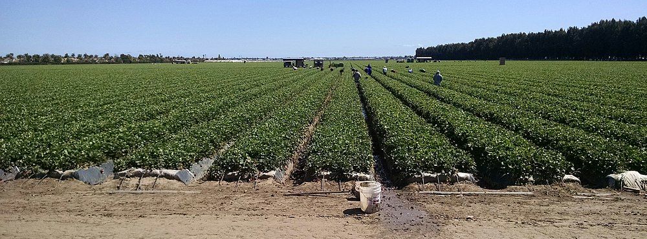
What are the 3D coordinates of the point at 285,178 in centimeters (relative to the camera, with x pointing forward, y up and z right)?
(1074, -143, -92)

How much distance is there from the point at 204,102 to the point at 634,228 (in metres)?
20.0

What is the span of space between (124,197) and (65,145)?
3929 millimetres

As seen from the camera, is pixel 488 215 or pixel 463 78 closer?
pixel 488 215

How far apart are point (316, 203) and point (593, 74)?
5005 centimetres

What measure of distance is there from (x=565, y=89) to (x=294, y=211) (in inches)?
1119

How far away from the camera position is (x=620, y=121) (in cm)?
1664

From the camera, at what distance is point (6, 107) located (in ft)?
77.4

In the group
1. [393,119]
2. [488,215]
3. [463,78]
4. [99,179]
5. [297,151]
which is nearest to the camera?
[488,215]

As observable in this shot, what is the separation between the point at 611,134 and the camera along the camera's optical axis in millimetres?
13641

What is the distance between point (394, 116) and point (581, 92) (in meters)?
17.6

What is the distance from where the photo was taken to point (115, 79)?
51438mm

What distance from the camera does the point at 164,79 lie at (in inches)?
2034

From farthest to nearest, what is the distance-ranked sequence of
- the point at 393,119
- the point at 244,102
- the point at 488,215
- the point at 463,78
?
the point at 463,78
the point at 244,102
the point at 393,119
the point at 488,215

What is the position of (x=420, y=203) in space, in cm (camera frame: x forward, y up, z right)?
(877, -167, 193)

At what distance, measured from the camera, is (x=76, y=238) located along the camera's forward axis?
681 centimetres

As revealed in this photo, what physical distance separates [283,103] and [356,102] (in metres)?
4.30

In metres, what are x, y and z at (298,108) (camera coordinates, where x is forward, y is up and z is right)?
(20.02, 0.50, -1.13)

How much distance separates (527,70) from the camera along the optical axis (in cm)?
6359

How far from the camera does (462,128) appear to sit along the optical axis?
46.3 feet

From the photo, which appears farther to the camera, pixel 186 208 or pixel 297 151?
pixel 297 151

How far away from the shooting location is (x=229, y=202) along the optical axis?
8.74 metres
